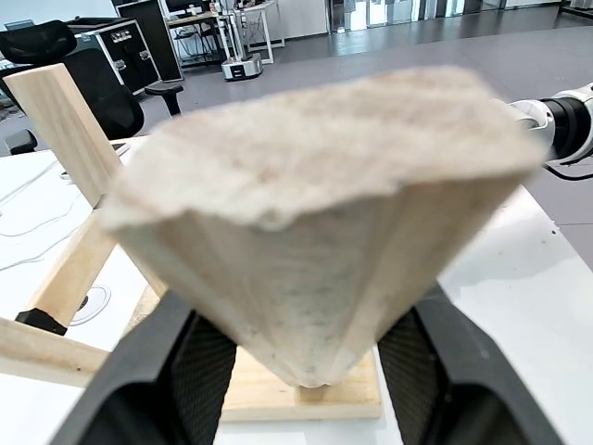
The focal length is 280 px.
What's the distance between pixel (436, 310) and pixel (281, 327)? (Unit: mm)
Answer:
35
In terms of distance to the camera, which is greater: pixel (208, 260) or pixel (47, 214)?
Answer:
pixel (47, 214)
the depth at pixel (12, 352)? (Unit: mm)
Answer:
121
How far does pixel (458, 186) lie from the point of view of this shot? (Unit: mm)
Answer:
35
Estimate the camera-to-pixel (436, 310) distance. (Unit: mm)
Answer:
61
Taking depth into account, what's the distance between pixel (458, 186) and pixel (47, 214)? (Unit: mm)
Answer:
669
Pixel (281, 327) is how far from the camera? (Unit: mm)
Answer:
64
